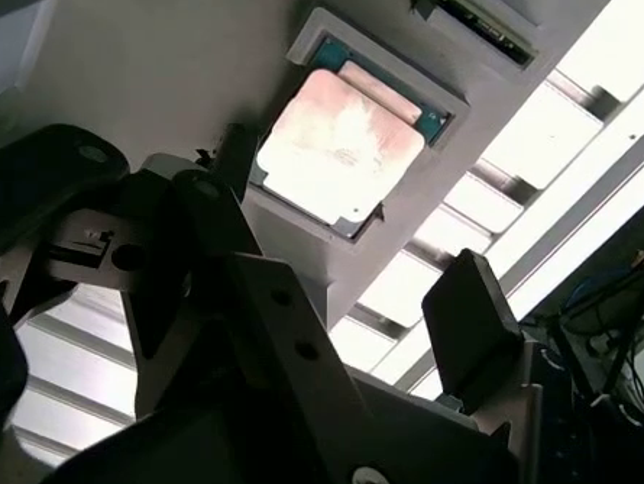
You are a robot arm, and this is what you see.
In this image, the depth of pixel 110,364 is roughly 10.3 in.
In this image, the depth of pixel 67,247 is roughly 3.7 in.
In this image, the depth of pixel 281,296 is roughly 3.5 in.
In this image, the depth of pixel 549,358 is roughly 4.6 in.
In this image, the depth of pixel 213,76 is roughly 7.3 in.
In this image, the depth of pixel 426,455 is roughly 3.2 in.
